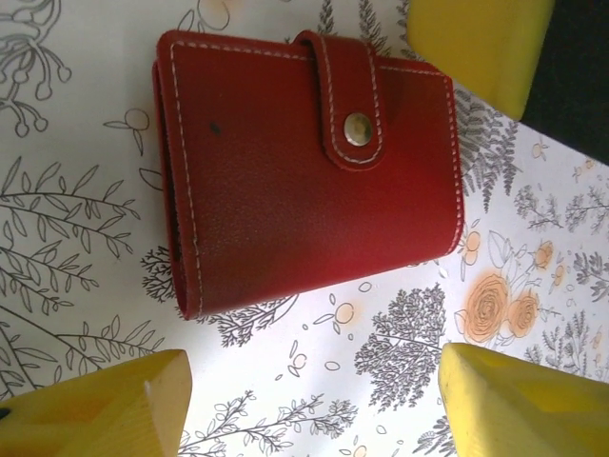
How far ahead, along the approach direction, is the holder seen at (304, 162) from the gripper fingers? 0.032 m
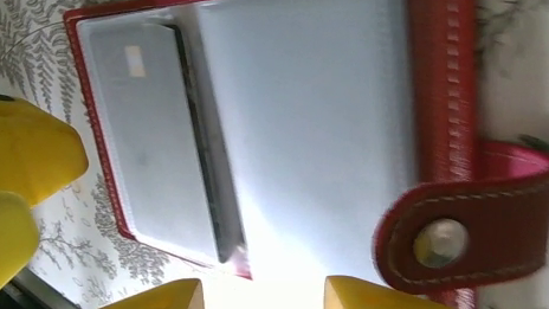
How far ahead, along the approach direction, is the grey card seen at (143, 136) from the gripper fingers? 0.086 m
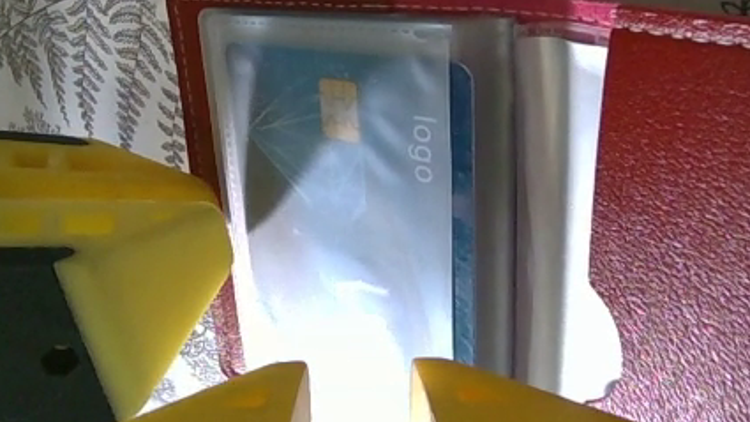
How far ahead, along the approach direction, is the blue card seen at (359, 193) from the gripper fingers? 0.039 m
